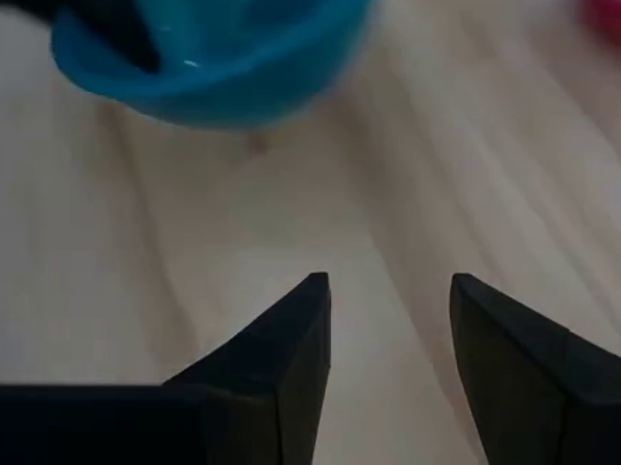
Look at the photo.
The approach depth from the fingertips to the blue bowl located at (272, 68) is about 8.0 cm.
Compared with the jaws, the blue bowl located at (272, 68) is off to the left.
The up/down offset of the blue bowl located at (272, 68) from the tool axis, in the tool frame, is 4.6 cm up.
